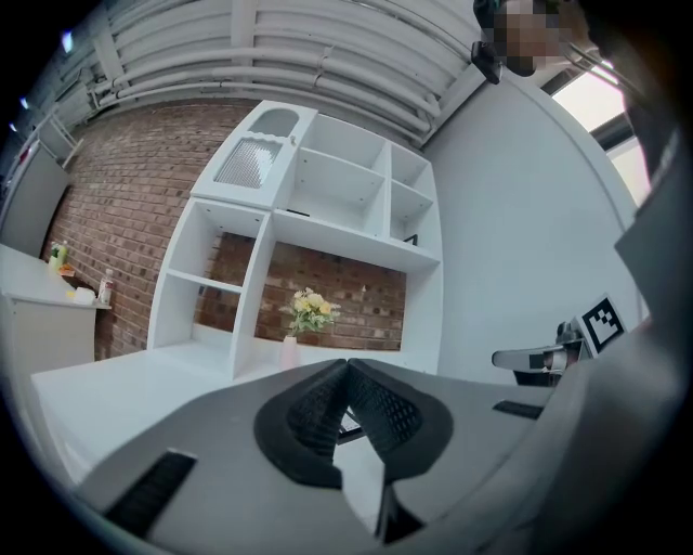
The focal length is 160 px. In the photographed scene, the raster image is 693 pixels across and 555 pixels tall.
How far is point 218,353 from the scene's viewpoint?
458 mm

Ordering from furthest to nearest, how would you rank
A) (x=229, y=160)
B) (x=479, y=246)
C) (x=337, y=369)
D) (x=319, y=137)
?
(x=479, y=246)
(x=319, y=137)
(x=229, y=160)
(x=337, y=369)

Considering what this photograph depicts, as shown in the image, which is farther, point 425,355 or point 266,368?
point 425,355

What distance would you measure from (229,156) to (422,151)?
1780mm

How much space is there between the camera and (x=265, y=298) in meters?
0.685

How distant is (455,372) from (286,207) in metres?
1.246

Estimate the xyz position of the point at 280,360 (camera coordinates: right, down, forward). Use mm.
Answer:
(-221, 292, 500)

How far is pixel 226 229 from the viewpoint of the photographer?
1.866 feet

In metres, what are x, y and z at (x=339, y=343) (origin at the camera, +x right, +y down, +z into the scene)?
(-0.029, 0.331, 0.757)

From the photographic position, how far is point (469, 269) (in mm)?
824

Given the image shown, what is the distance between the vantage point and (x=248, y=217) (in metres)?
0.468

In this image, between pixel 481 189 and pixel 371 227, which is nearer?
pixel 371 227

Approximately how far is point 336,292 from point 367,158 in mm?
776

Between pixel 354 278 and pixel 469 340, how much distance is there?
2.378ft

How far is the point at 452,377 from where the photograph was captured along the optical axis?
2.452 feet

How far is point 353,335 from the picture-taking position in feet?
2.582

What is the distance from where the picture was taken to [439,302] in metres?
0.610
